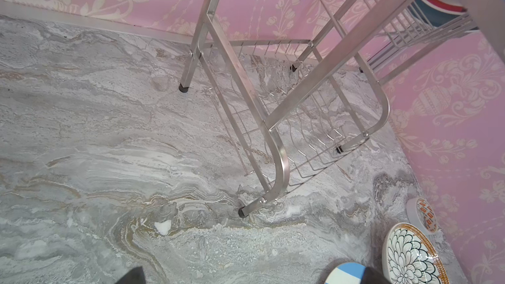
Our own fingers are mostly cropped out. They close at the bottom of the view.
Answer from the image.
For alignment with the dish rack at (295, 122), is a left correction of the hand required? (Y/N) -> N.
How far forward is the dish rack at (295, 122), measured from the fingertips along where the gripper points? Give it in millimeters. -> 424 millimeters.
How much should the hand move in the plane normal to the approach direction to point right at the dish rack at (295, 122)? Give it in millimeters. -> Right: 105 millimeters and down: 84 millimeters.
